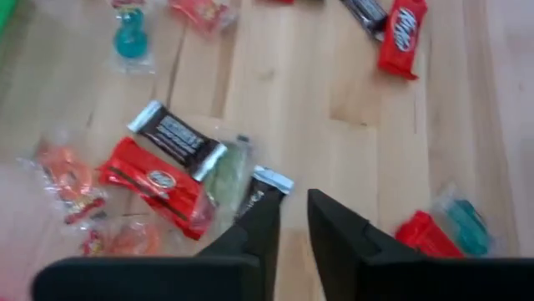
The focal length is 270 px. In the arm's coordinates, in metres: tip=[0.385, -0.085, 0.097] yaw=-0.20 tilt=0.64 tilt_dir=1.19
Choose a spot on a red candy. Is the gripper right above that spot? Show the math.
Red candy: at (395, 63)
Spot straight below the gripper: (266, 214)
Gap right in the picture ~ 0.111 m
Gap up in the picture ~ 0.128 m
Picture right, in the arm's axes = (cos(yaw), sin(yaw)) = (cos(-0.20), sin(-0.20)) = (0.980, -0.199)
Picture up, in the arm's axes = (-sin(yaw), cos(yaw)) = (0.199, 0.980)
Move = gap right * picture right + gap up * picture up = 0.111 * (0.980, -0.199) + 0.128 * (0.199, 0.980) = (0.134, 0.103) m
Goal = tip + move = (0.385, -0.085) + (0.134, 0.103) = (0.519, 0.018) m
Length of the move = sqrt(0.134**2 + 0.103**2) = 0.169 m
Lined up (within 0.02 m)? 0.169 >= 0.02, so no
